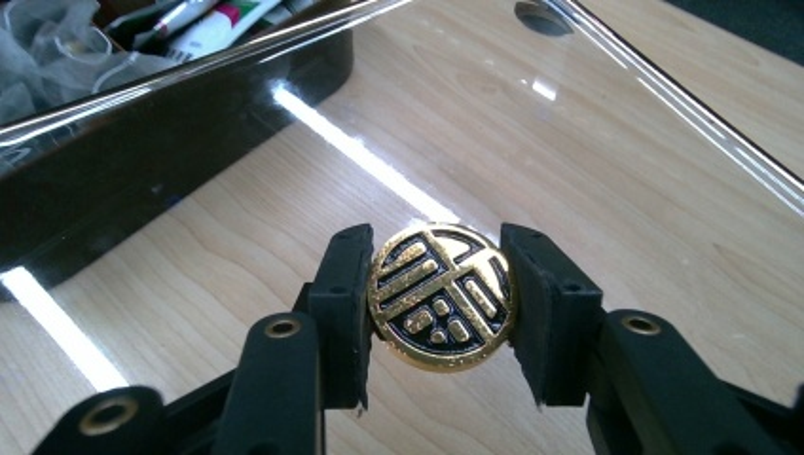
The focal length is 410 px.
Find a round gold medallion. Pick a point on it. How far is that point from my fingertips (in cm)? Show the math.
Where the fingertips would meet: pixel (433, 251), depth ≈ 11.2 cm
Round gold medallion: pixel (442, 309), depth ≈ 8.4 cm
Ahead = object depth - fingertip depth = 8.4 - 11.2 = -2.8 cm
Right of the fingertips ≈ 0.0 cm
Down from the fingertips ≈ 1.0 cm
Total distance = √(ahead² + right² + down²) = √((-2.8)² + 0.0² + 1.0²) = 3.0 cm
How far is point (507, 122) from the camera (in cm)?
25.7
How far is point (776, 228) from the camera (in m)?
0.231
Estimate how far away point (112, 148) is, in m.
0.168
